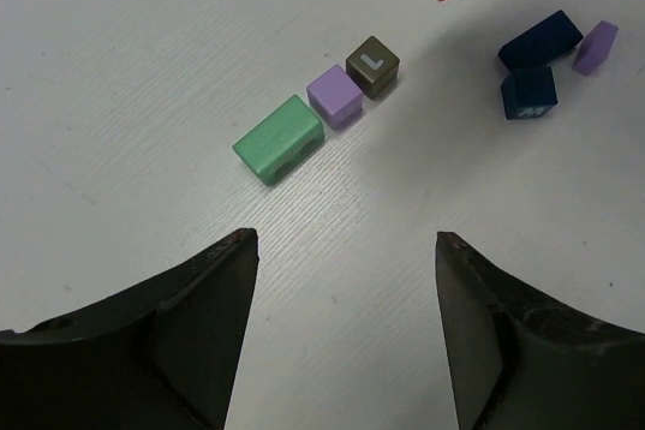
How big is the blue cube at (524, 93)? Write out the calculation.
Actual span ≈ 3.8 cm
Endpoints: (502, 97), (555, 89)
Apparent span = √((555 − 502)² + (97 − 89)²) = 54 px
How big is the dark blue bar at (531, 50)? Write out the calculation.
Actual span ≈ 6.1 cm
Endpoints: (507, 66), (573, 24)
Apparent span = √((573 − 507)² + (66 − 24)²) = 78 px
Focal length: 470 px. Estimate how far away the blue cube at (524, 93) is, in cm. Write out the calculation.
Depth = focal length × actual span / apparent span = 470 × 3.8 / 54 = 33.1 cm
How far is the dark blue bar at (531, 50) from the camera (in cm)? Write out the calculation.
Depth = focal length × actual span / apparent span = 470 × 6.1 / 78 = 36.8 cm
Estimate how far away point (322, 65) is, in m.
0.371
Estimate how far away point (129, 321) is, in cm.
7.5
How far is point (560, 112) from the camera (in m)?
0.366
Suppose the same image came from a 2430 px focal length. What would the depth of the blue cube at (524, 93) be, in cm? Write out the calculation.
Depth = focal length × actual span / apparent span = 2430 × 3.8 / 54 = 171.0 cm
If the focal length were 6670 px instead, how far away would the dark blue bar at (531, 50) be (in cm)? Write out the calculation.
Depth = focal length × actual span / apparent span = 6670 × 6.1 / 78 = 521.6 cm
